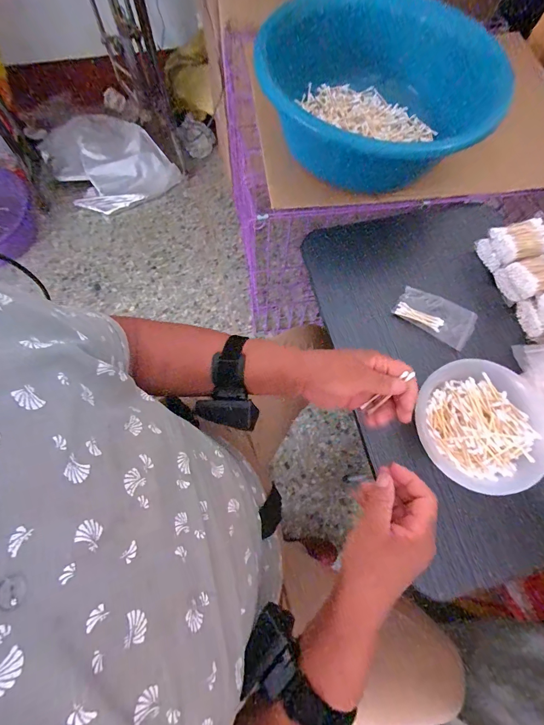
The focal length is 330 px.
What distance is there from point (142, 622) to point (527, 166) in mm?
1095

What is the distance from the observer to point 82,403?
8.72 inches

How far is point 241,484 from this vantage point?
34.8 centimetres

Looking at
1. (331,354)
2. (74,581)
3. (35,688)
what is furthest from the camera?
(331,354)

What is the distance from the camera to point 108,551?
0.194 metres

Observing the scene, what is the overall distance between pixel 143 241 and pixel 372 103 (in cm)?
82.0

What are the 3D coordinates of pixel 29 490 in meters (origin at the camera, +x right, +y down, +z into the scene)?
(-0.127, 0.067, 0.173)

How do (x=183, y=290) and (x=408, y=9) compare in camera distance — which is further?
(x=183, y=290)

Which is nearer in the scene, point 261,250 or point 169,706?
point 169,706

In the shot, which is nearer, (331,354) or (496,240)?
(331,354)

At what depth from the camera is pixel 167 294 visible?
1.086m

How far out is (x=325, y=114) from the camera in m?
0.599

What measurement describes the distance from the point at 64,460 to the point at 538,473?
497 millimetres

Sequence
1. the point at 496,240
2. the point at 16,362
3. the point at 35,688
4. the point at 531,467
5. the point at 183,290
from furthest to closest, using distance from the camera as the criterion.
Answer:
the point at 183,290, the point at 496,240, the point at 531,467, the point at 16,362, the point at 35,688

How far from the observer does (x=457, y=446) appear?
0.429m

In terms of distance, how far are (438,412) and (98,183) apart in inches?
49.58

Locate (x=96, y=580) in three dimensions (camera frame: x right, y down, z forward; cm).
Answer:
(-9.7, 12.1, 18.3)

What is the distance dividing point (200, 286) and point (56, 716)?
3.435 ft

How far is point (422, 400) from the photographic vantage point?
43.9cm

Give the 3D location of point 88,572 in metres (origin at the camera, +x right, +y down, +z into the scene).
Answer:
(-0.100, 0.115, 0.181)

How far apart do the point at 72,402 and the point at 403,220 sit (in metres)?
0.632

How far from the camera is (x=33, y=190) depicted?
1.126m

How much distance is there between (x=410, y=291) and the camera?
1.812ft
